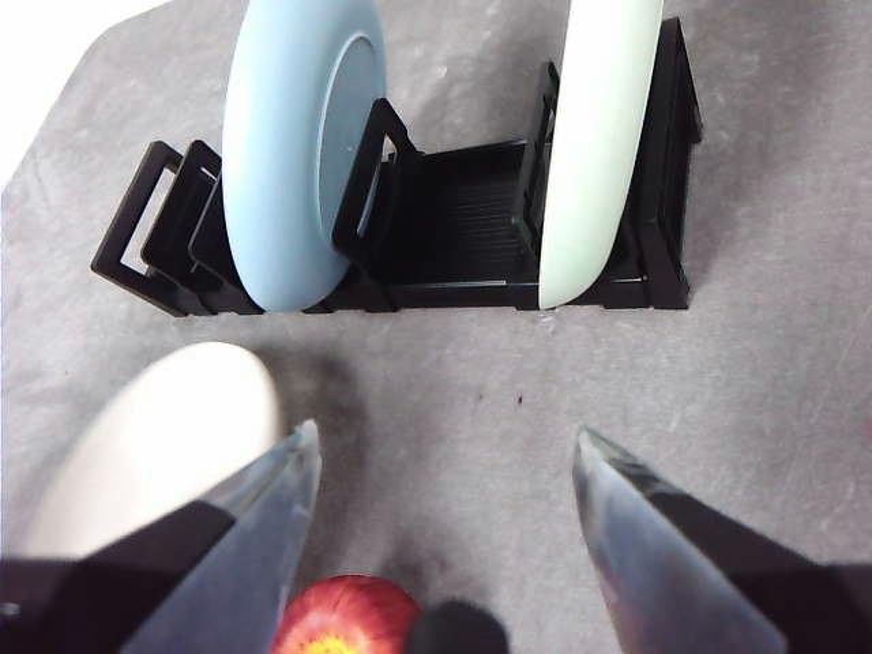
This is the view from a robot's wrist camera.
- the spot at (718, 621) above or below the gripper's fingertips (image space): below
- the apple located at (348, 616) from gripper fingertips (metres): 0.16
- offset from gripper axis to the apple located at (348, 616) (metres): left by 0.04 and down by 0.13
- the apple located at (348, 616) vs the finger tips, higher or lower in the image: lower
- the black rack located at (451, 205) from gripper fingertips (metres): 0.30
